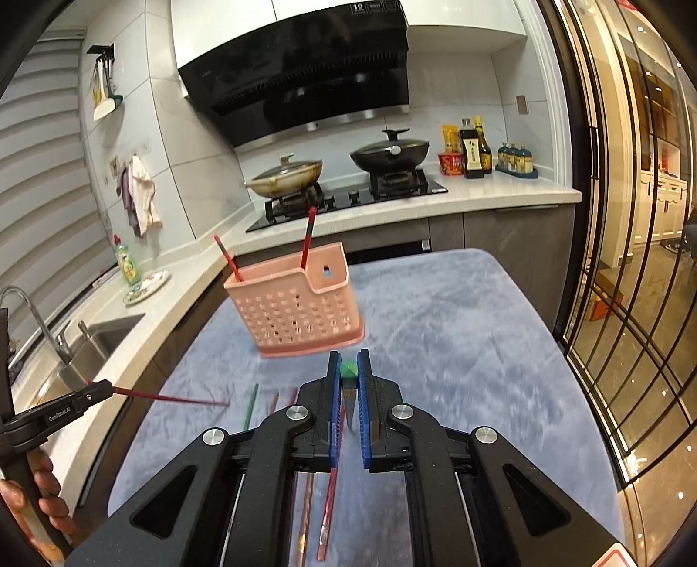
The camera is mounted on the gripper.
What's the z-distance of point (147, 240) from the camera in inches? A rough figure will do. Use a full sentence. Answer: From where the picture was taken, point (147, 240) is about 34 inches away.
How far off is point (491, 176) from whoever took this picture in inches? A rough figure will do. Use a full sentence. Answer: The camera sees point (491, 176) at a depth of 39 inches.
Depth to point (440, 295), please. Give it in inches. A rough figure will do. Use a full sentence. Answer: Measured from the camera, point (440, 295) is 19 inches away.
What depth would a depth sensor at the camera report for point (292, 217) in inches? A rough figure will do. Use a full sentence. Answer: Point (292, 217) appears at a camera distance of 38 inches.
Of point (475, 221) and point (550, 301), which one is farther from the camera? Use a full sentence. Answer: Of point (550, 301) and point (475, 221), the camera is farther from point (550, 301).
What is the depth value of point (559, 197) in inches? A rough figure will do. Use a full sentence. Answer: The z-distance from the camera to point (559, 197) is 28 inches.
